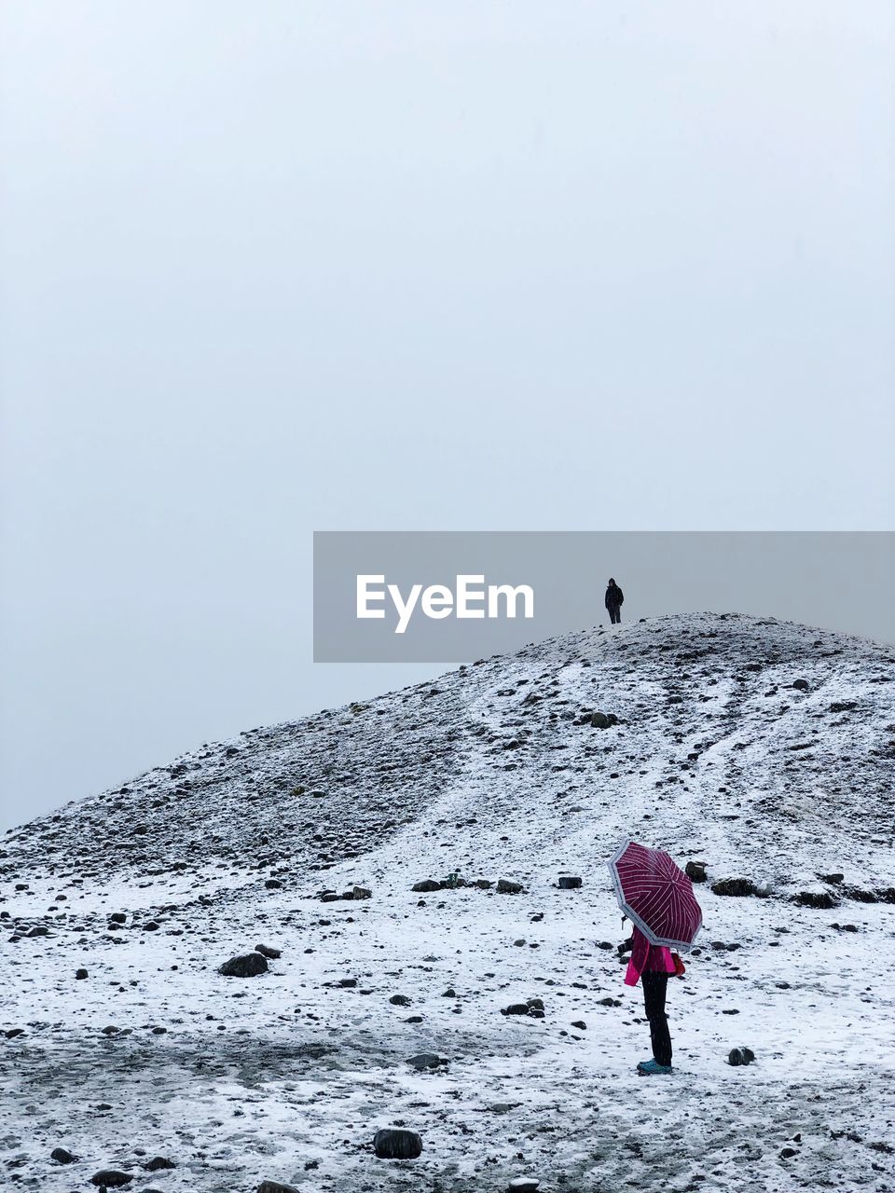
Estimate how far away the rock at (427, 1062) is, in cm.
1013.3
